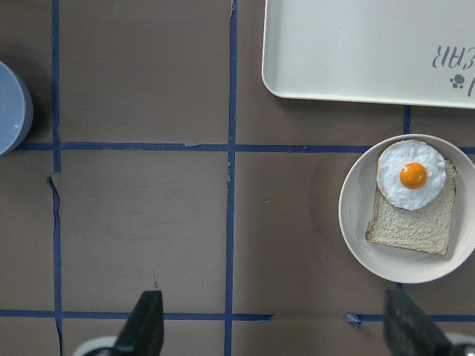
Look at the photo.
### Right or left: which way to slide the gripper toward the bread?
right

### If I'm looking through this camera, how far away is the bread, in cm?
~49.2 cm

